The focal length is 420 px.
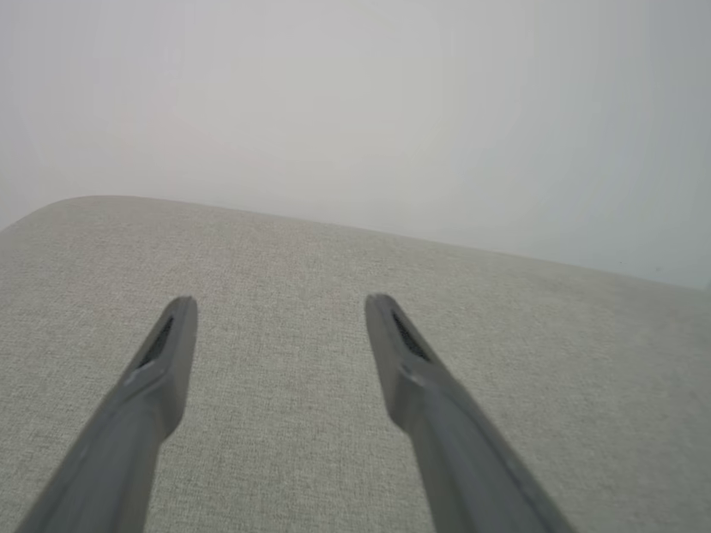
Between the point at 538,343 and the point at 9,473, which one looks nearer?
the point at 9,473

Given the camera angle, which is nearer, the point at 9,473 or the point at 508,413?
the point at 9,473

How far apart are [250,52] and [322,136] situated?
157mm

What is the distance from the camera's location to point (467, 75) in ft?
1.975

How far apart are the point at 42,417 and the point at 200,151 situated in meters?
0.493

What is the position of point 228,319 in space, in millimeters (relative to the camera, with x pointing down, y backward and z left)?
(39, -312, 95)

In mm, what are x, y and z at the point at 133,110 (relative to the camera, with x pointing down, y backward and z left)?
(-237, -585, 332)

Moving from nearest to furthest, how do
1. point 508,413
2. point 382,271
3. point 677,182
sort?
point 508,413
point 382,271
point 677,182

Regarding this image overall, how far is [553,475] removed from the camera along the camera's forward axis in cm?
26.5

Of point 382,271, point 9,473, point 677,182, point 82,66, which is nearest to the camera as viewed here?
point 9,473

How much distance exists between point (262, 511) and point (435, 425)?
173 mm

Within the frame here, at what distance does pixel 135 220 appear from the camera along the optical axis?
1.409 ft

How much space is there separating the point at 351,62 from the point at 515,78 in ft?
0.744

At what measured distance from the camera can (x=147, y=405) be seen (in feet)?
0.236

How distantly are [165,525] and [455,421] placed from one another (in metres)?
0.185

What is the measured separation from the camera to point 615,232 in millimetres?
756

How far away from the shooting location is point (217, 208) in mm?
504

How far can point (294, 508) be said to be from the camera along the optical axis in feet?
0.703

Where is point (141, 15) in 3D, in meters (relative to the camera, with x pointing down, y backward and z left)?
(-0.339, -0.514, 0.284)

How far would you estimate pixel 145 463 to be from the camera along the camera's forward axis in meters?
0.068

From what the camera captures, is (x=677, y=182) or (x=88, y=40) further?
(x=677, y=182)

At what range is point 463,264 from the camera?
1.549ft

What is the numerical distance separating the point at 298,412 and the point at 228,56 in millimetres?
503
